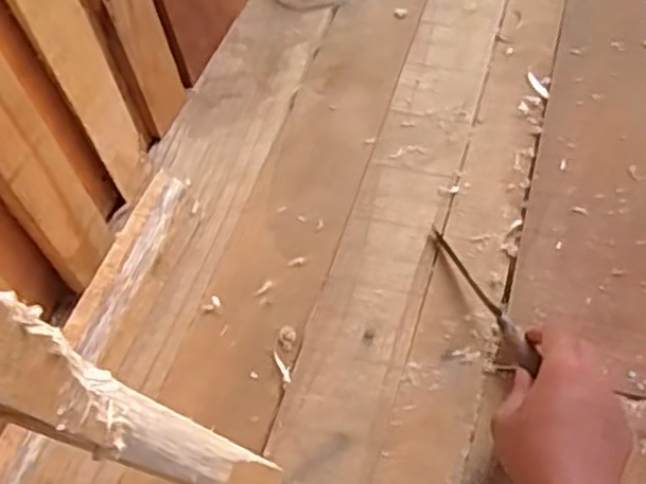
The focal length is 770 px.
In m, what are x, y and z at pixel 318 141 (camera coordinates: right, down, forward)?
(-0.003, -0.097, 0.745)

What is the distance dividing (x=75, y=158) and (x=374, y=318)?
277mm

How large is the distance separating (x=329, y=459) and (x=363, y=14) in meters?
0.490

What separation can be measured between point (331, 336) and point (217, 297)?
0.104 metres

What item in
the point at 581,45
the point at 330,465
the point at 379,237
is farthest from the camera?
the point at 581,45

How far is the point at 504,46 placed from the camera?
796mm

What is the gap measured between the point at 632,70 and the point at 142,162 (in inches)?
19.16

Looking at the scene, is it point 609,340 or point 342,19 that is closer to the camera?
point 609,340

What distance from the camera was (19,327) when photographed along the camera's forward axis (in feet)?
0.893

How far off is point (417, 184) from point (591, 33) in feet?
0.869

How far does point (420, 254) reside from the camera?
0.671m

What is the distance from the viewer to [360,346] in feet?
2.067

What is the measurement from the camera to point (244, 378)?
2.054 feet

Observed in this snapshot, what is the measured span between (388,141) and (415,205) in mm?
80

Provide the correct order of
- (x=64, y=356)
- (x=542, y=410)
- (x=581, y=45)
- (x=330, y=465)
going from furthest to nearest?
(x=581, y=45), (x=330, y=465), (x=542, y=410), (x=64, y=356)

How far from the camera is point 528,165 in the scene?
2.320 ft

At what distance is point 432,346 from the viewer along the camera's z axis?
2.053ft

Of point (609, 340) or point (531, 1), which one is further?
point (531, 1)

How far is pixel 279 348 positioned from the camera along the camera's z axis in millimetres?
635

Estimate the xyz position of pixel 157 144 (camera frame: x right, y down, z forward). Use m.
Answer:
(-0.162, -0.096, 0.769)

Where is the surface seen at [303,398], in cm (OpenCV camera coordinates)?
(-1.4, 12.2, 61.0)

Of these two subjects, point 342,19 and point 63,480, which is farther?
point 342,19

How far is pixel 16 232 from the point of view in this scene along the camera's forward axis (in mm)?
602
